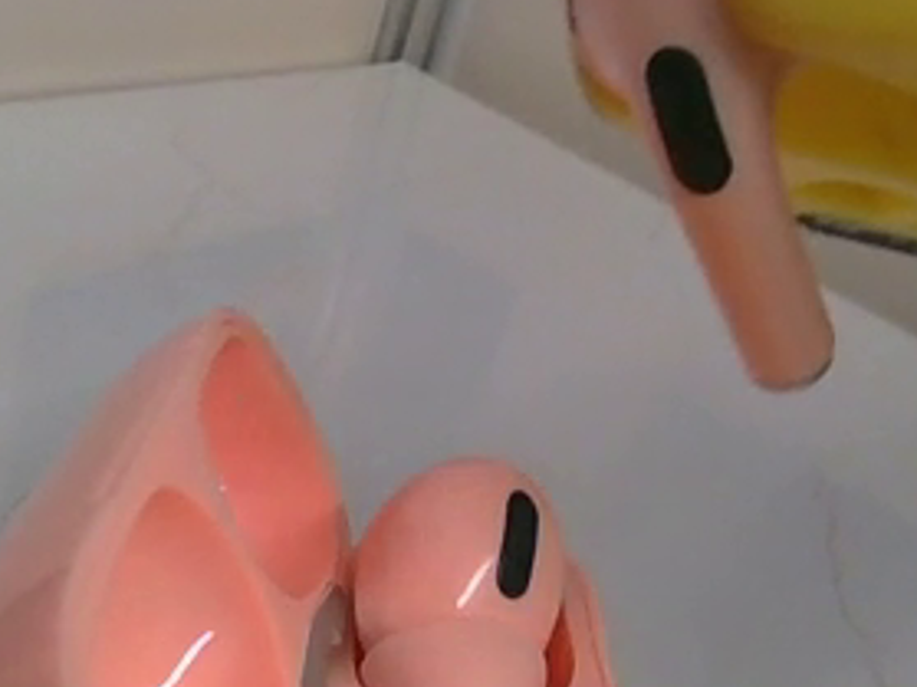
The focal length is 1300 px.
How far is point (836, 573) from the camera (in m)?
0.447
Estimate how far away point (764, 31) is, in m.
0.065
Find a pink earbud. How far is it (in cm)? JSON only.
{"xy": [458, 570], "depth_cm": 8.5}
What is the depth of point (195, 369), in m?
0.083
